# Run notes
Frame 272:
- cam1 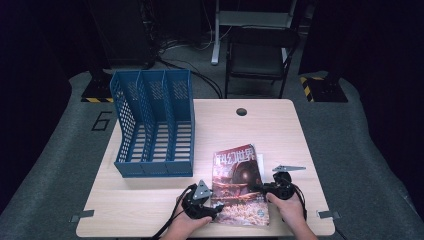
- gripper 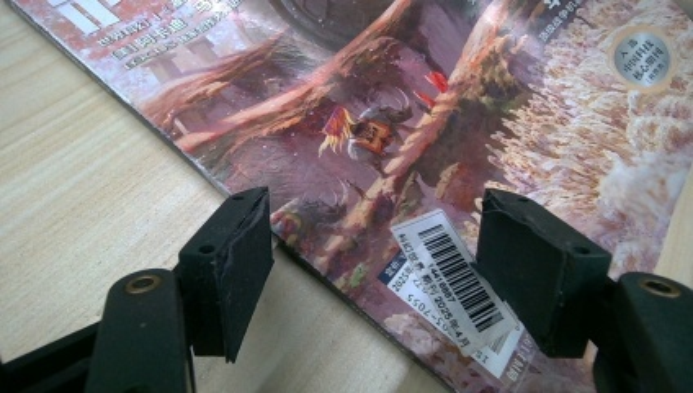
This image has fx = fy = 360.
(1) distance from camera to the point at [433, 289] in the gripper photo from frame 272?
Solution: 4.1 inches
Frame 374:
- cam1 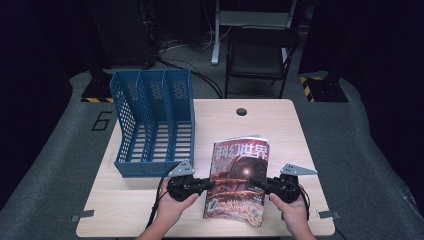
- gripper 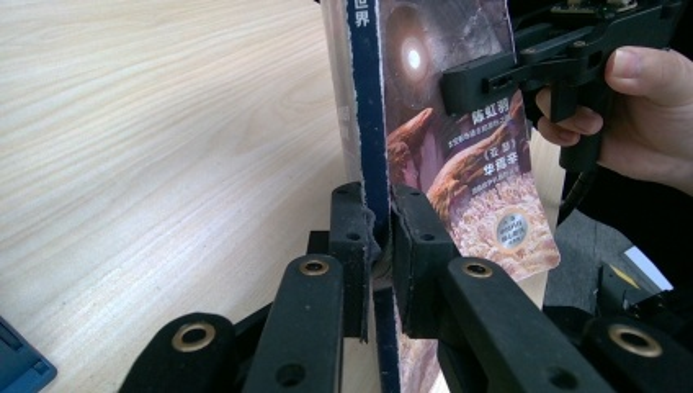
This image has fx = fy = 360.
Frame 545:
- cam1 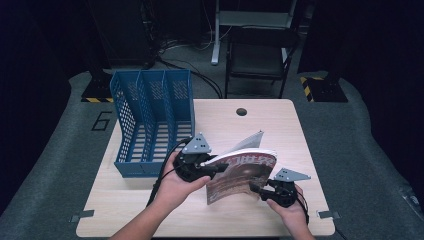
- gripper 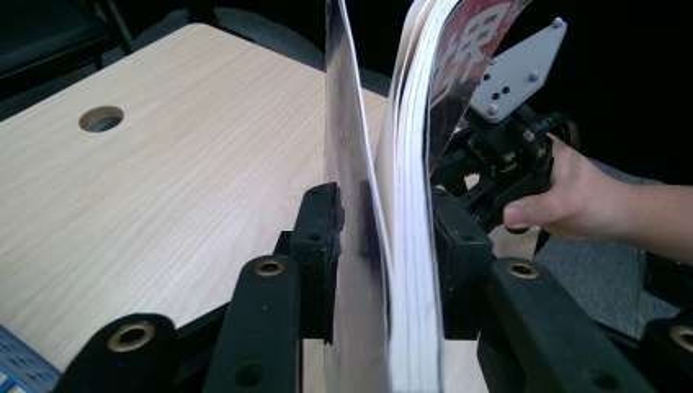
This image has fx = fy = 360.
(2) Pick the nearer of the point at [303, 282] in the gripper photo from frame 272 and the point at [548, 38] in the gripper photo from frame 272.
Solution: The point at [303, 282] in the gripper photo from frame 272
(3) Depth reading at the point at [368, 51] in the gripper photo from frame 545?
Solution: 53.3 inches
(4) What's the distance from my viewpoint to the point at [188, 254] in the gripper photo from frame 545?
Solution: 13.2 inches
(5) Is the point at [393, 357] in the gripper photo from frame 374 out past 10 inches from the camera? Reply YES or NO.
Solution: NO
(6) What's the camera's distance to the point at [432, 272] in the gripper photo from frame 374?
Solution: 3.2 inches
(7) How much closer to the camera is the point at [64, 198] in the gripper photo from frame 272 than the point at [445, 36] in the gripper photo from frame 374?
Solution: 2.9 inches
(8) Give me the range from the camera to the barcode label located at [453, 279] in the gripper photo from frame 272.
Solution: 4.2 inches
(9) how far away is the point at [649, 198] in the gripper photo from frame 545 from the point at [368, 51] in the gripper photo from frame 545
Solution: 48.0 inches
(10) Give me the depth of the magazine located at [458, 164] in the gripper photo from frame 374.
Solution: 8.3 inches
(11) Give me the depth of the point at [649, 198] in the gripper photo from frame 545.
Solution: 11.1 inches
